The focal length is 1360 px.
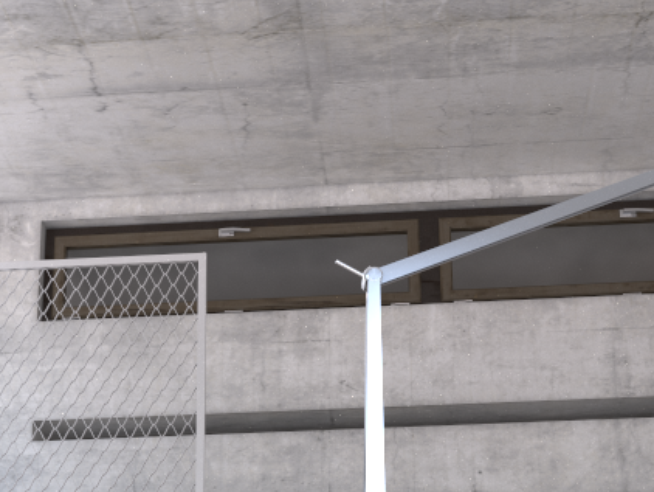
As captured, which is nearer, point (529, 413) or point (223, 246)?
point (529, 413)

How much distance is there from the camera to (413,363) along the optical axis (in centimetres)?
728

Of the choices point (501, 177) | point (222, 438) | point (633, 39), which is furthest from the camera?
point (501, 177)

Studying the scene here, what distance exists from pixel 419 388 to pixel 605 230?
1.39 m

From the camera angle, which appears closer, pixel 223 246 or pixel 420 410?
pixel 420 410

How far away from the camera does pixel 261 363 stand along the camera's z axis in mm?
7352

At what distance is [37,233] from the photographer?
7.82 metres

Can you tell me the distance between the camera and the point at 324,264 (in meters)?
7.70

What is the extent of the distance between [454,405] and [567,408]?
614mm

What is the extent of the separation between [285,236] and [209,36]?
1494mm

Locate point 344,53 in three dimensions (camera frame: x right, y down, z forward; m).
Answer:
(0.09, -0.87, 6.74)

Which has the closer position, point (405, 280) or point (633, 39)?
point (633, 39)

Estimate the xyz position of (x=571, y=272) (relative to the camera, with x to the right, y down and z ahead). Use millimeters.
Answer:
(1331, 146, 7558)

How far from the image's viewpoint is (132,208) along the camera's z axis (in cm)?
784

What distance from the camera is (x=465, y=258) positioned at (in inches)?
301

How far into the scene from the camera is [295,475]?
705 centimetres

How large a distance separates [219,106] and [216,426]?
1.67m

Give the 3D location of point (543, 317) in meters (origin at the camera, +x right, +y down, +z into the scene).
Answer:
(1.15, 0.38, 7.34)

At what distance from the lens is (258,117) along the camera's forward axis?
283 inches

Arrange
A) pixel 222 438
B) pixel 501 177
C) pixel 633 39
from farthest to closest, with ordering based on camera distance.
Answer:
pixel 501 177, pixel 222 438, pixel 633 39

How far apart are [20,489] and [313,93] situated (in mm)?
2534

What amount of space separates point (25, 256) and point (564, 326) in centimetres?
300

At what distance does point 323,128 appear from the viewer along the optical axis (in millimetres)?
7293
